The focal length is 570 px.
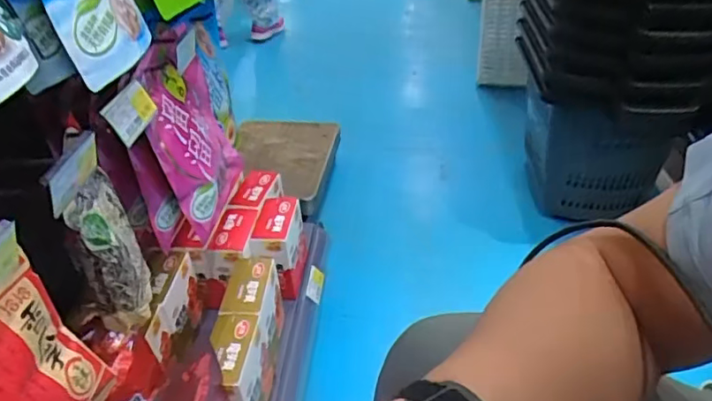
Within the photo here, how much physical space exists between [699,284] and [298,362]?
3.194 feet

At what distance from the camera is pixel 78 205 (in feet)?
2.010

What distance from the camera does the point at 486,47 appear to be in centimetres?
196.5

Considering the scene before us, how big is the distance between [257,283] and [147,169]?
25.0 centimetres

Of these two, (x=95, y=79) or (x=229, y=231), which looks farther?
(x=229, y=231)

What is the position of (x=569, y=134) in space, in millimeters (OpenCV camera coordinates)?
(481, -148, 1276)

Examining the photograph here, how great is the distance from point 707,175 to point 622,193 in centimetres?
113.6

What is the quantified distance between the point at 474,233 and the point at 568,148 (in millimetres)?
500

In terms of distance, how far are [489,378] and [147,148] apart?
1.910 ft

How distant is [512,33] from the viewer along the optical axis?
1975 millimetres

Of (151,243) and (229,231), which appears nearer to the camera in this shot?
(151,243)

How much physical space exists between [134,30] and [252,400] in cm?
51.0

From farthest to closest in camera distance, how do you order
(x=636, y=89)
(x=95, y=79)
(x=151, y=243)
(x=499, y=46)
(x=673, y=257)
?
(x=499, y=46)
(x=636, y=89)
(x=151, y=243)
(x=95, y=79)
(x=673, y=257)

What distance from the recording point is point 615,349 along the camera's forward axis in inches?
13.07

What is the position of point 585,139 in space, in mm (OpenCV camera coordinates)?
(502, -134, 1239)

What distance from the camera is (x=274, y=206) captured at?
105.4 cm

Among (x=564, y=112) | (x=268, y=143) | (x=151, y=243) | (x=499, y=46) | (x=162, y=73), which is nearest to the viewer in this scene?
(x=162, y=73)

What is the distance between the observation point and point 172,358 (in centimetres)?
90.7

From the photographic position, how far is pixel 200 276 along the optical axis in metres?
1.011

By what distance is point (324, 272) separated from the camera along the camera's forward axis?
1.177m

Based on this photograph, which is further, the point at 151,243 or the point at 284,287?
the point at 284,287

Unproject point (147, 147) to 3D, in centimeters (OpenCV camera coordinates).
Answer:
(-27.4, -7.0, 74.4)

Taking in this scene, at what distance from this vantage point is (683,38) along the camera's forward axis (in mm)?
1066
